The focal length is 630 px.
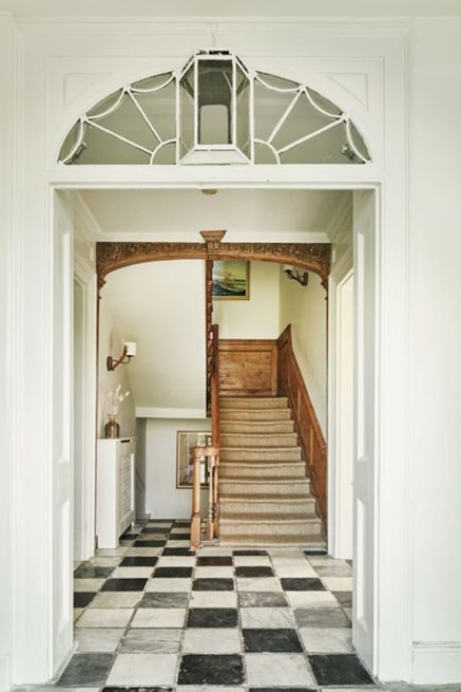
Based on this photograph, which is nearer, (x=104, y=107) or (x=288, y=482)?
(x=104, y=107)

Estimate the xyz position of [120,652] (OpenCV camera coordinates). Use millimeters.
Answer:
(-534, 1490, 3073)

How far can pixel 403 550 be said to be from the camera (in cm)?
269

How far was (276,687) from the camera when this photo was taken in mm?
2692

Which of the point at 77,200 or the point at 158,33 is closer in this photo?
the point at 158,33

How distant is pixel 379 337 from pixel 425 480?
2.11ft

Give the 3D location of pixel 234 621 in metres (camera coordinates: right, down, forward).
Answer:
(0.02, 1.55, 3.55)

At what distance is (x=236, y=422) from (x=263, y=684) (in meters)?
4.93

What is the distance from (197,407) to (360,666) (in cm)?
582

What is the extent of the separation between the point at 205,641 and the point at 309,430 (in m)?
3.59

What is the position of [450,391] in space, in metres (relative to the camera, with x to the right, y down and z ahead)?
(0.95, 0.20, 2.73)

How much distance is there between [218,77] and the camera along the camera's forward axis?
275 centimetres

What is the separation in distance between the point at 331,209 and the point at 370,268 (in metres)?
1.96

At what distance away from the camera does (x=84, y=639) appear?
10.6 feet

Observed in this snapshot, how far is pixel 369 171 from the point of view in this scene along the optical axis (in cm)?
274

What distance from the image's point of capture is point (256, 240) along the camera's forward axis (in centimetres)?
544

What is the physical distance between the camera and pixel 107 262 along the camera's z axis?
17.9ft

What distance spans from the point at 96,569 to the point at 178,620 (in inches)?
52.3

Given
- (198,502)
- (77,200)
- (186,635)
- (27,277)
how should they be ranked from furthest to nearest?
(198,502)
(77,200)
(186,635)
(27,277)

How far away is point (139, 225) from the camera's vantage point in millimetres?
5222

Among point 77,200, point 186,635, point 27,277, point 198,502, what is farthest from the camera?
point 198,502

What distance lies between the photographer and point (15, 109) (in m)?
2.70

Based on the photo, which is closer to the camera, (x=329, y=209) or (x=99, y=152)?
(x=99, y=152)
